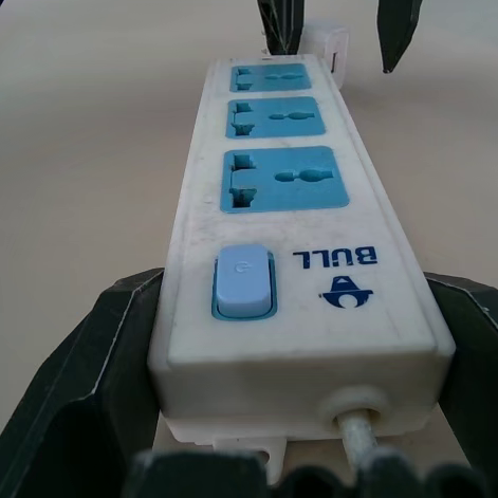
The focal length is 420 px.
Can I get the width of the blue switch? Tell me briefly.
About 11 mm, judging by the image.

